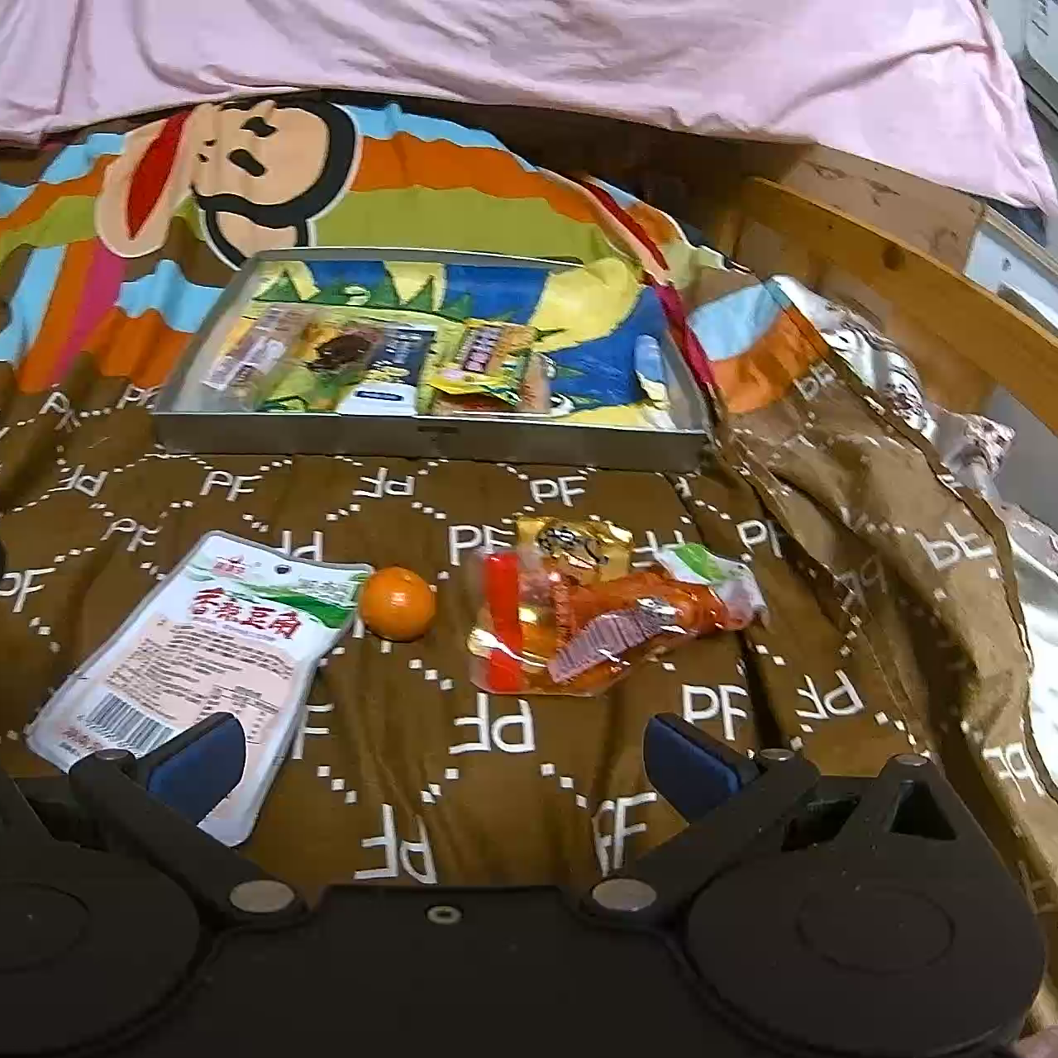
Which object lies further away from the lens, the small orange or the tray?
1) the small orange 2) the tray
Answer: 2)
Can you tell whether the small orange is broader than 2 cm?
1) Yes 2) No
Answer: 1)
